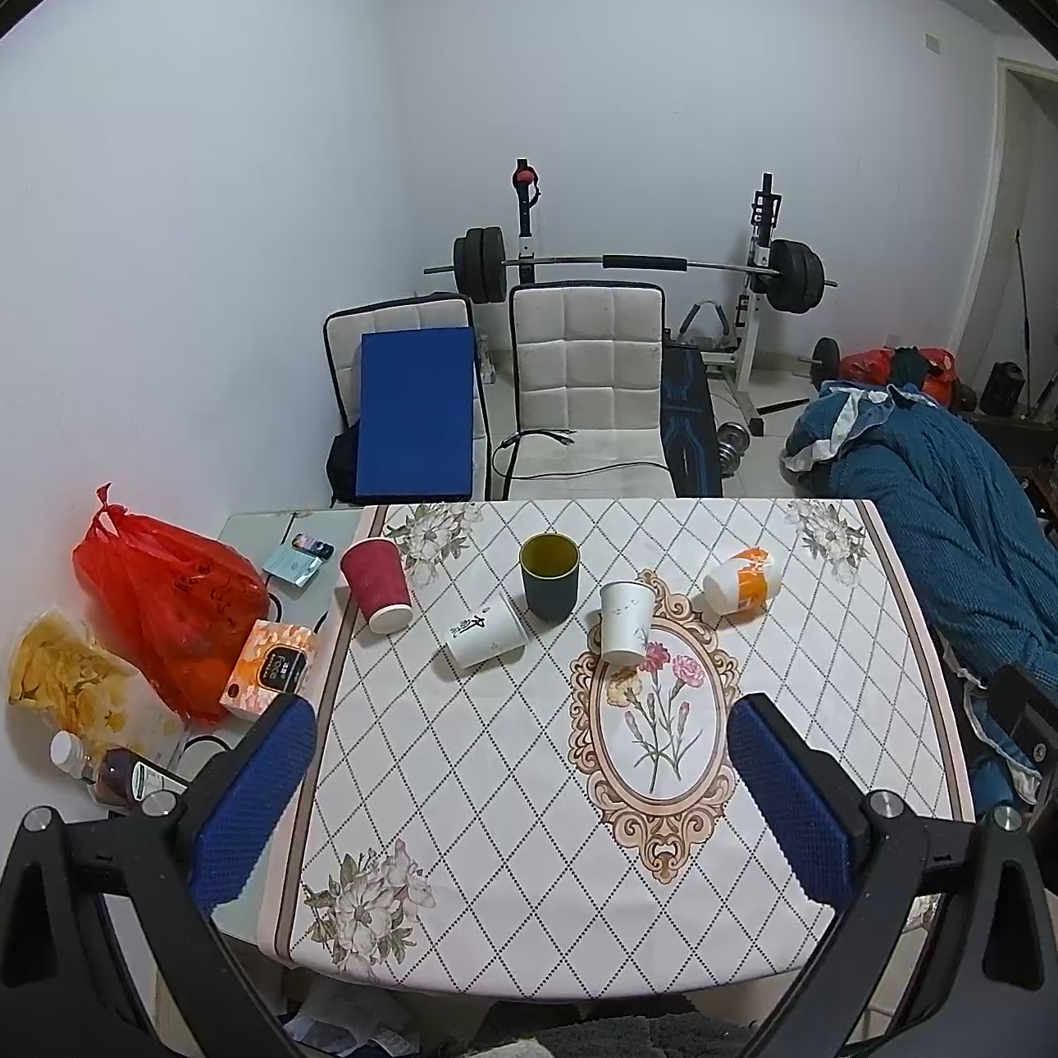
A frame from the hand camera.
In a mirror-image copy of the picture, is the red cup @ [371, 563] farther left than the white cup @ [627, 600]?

no

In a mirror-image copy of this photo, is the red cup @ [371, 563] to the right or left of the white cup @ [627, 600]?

right

